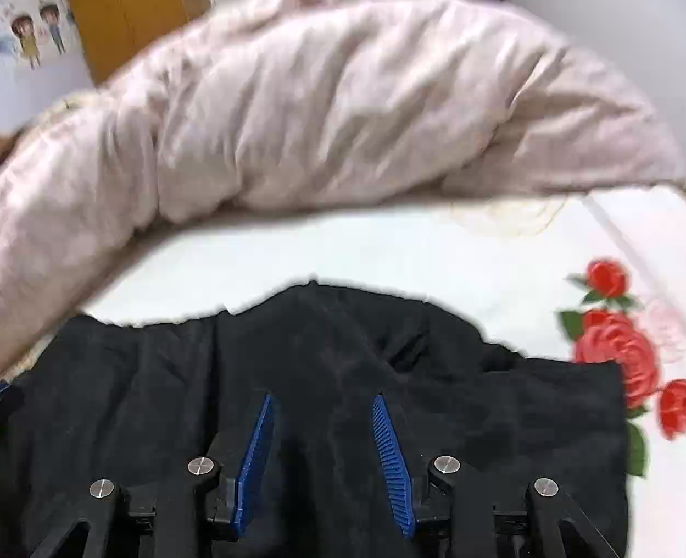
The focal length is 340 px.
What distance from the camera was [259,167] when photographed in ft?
1.194

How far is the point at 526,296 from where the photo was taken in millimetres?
263

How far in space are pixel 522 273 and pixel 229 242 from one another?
331 mm

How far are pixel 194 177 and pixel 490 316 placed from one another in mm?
363

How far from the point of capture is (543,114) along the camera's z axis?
11.79 inches

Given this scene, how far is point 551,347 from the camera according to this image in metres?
0.223

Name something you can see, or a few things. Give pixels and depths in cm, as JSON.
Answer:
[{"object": "white bedsheet", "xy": [517, 244], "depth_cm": 30.8}]

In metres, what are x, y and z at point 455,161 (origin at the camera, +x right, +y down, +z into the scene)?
(0.128, -0.135, 0.353)

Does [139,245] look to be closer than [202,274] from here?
No

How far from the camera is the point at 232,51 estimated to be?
326 millimetres

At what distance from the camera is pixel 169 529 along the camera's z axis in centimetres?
4.8

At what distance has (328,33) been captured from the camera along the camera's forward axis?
0.995 ft

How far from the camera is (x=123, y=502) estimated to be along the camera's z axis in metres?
0.055

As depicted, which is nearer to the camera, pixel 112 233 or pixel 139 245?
pixel 112 233

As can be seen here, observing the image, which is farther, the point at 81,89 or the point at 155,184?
the point at 81,89

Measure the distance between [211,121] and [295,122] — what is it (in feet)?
0.323

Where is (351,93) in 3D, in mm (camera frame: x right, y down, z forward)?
(12, -197, 321)

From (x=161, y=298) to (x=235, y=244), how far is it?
0.364ft
